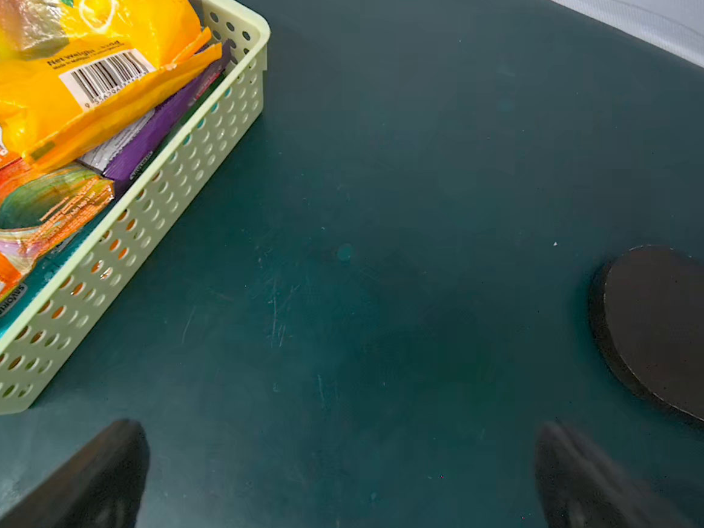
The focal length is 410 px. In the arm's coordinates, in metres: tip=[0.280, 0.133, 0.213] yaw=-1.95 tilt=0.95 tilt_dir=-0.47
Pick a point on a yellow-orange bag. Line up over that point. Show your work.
Yellow-orange bag: pixel (28, 31)
Going straight down, the gripper lands at: (295, 443)
Error right in the picture ≈ -0.175 m
Error up in the picture ≈ 0.198 m
Picture right, in the arm's axes = (cos(yaw), sin(yaw)) = (cos(-1.95), sin(-1.95)) = (-0.370, -0.929)
Picture up, in the arm's axes = (-sin(yaw), cos(yaw)) = (0.929, -0.370)
Move = error right × picture right + error up × picture up = -0.175 × (-0.370, -0.929) + 0.198 × (0.929, -0.370) = (0.249, 0.089) m
New position = tip + move = (0.280, 0.133) + (0.249, 0.089) = (0.529, 0.222) m
Length of the move = √(0.249² + 0.089²) = 0.264 m
Lined up to begin with (within 0.02 m)? 0.264 ≥ 0.02, so no
